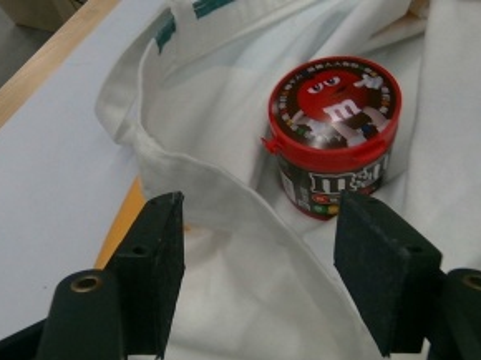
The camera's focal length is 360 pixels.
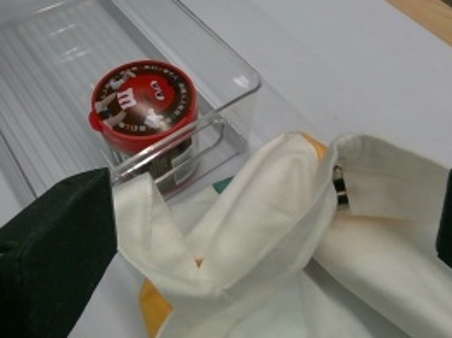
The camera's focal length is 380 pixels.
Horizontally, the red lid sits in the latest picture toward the left.
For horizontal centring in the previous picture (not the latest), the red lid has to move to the left.
